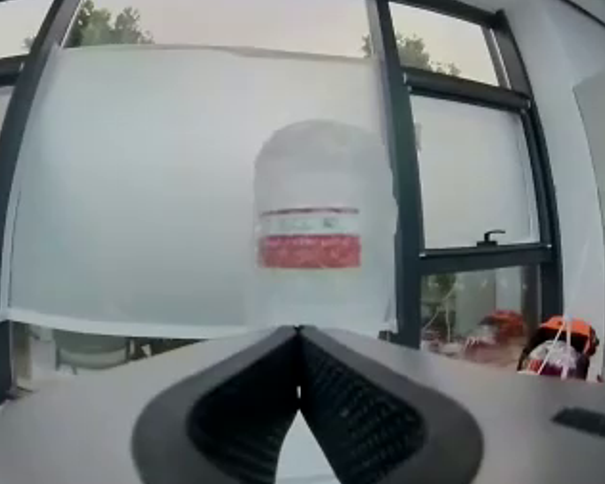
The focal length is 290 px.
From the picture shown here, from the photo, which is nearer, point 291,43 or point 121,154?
point 121,154

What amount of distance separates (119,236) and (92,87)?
27.16 inches

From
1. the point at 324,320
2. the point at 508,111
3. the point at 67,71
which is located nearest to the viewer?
the point at 324,320

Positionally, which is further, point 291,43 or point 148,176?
point 291,43

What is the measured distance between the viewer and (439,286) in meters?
1.321

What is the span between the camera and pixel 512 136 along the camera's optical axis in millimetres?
1270

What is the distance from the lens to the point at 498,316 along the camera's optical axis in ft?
4.716

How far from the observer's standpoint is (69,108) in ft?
3.094

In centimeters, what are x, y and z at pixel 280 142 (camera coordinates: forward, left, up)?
(47.7, 3.8, 17.3)

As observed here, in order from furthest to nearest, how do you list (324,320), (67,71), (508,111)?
(508,111), (67,71), (324,320)

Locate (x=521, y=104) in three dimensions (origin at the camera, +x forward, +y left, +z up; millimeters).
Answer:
(1229, -1205, 695)

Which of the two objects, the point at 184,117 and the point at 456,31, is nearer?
the point at 184,117

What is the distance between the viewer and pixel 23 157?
0.892 meters

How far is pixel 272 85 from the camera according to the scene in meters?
1.091

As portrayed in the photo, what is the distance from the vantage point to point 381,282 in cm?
51.8

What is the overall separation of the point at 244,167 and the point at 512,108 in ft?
4.688

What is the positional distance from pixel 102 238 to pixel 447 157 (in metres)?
1.484

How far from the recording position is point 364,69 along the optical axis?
1161mm

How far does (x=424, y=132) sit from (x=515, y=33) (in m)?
1.073

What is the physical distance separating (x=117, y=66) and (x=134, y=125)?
13.18 inches

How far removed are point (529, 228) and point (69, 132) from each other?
220.2 centimetres

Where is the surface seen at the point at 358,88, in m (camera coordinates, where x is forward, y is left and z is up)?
(1.151, -0.260, 0.676)

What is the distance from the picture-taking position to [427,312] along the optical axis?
1368mm
